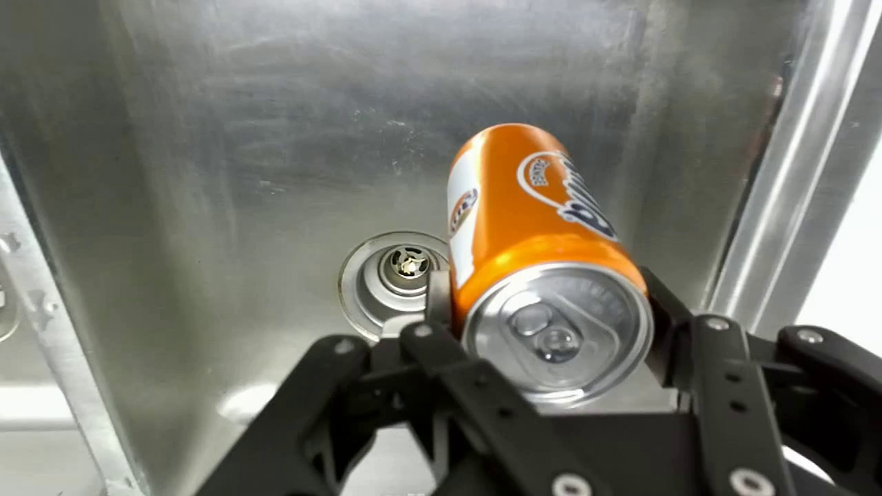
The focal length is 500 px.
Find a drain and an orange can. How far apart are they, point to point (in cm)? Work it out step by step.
Drain: at (390, 264), depth: about 45.0 cm
Orange can: at (552, 315), depth: about 13.7 cm
Offset in the image plane: about 7.9 cm
Depth offset = 45.0 - 13.7 = 31.3 cm
Distance = sqrt(offset in the image plane^2 + depth offset^2) = sqrt(7.9^2 + 31.3^2) = 32.3 cm
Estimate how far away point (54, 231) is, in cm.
25.8
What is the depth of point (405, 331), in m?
0.123
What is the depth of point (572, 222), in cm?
14.1
